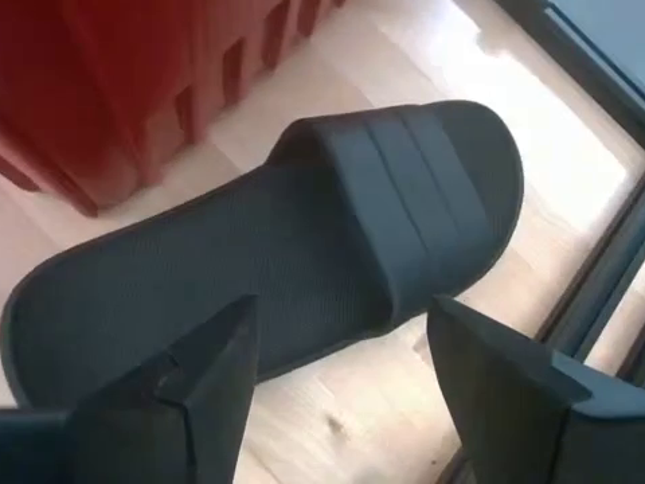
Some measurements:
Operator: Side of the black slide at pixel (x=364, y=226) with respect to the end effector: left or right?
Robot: Should be right.
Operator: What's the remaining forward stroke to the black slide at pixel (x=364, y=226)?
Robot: About 3.4 inches along the axis.
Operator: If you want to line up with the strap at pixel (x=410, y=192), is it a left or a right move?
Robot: Right, I think.
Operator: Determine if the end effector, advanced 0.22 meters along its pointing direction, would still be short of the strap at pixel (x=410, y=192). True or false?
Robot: false
